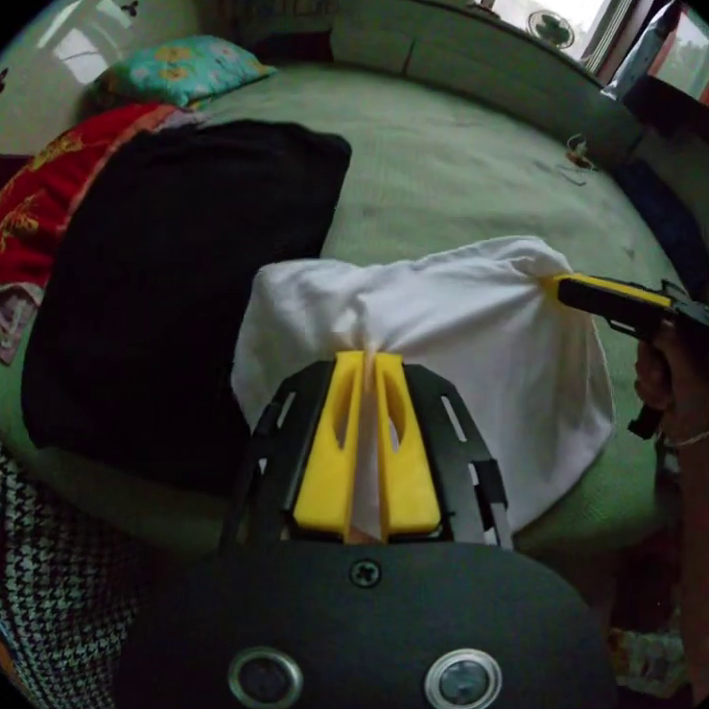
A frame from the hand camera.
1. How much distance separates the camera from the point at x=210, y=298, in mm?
About 195 mm from the camera.
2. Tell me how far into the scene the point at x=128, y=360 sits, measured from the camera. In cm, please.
I'd estimate 16.7 cm.
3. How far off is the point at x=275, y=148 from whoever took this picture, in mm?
251 mm or so.
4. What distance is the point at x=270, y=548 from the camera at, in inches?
1.9 in or so.
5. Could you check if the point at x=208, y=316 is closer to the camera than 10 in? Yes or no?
yes
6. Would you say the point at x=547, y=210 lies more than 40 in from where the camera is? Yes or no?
no
